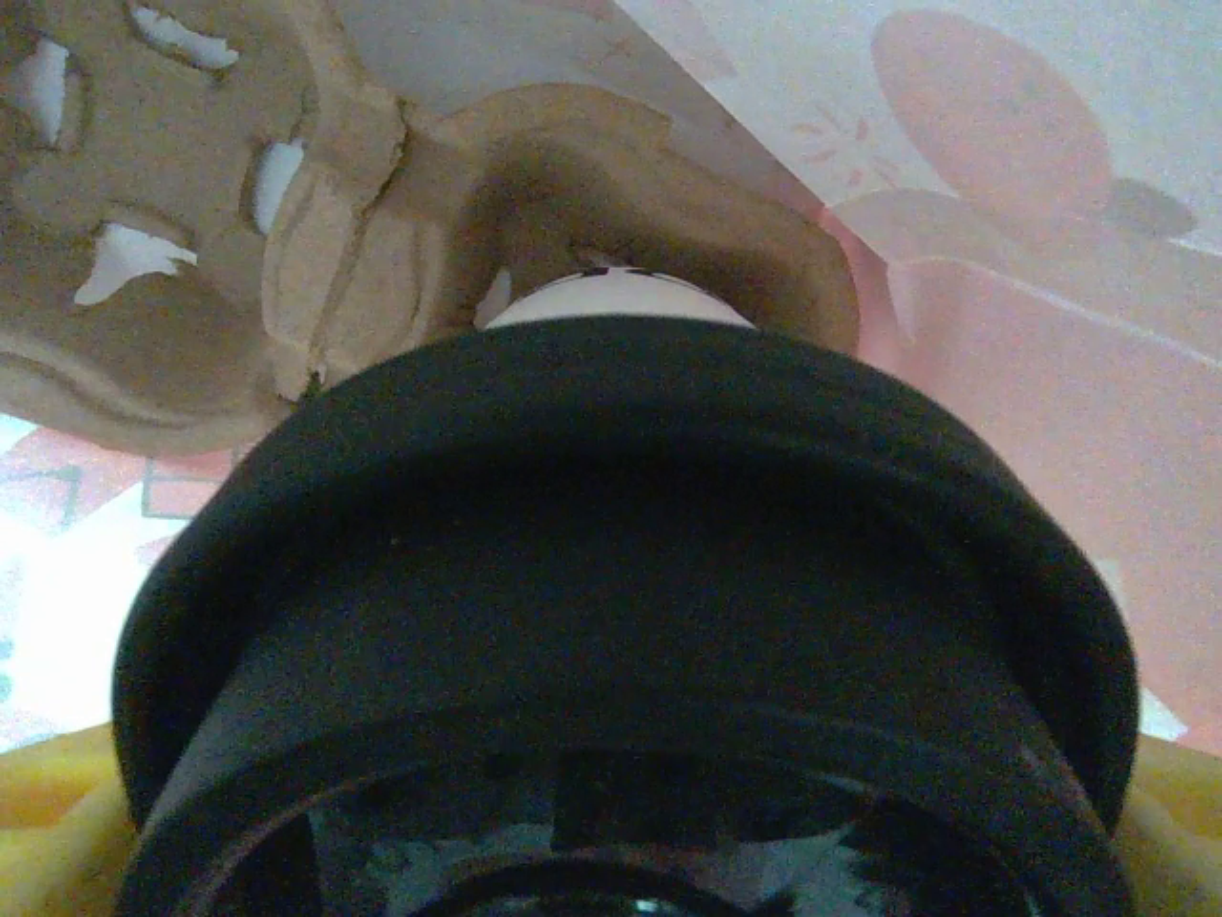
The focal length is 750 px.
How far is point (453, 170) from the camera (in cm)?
16.6
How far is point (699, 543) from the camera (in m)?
0.051
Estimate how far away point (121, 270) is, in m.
0.181
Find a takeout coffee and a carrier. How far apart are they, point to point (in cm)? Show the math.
Takeout coffee: pixel (611, 574), depth ≈ 4.8 cm
Carrier: pixel (210, 247), depth ≈ 17.9 cm
Gap across the image ≈ 11.2 cm
Depth gap = 17.9 - 4.8 = 13.1 cm
Distance = sqrt(gap across the image^2 + depth gap^2) = sqrt(11.2^2 + 13.1^2) = 17.2 cm
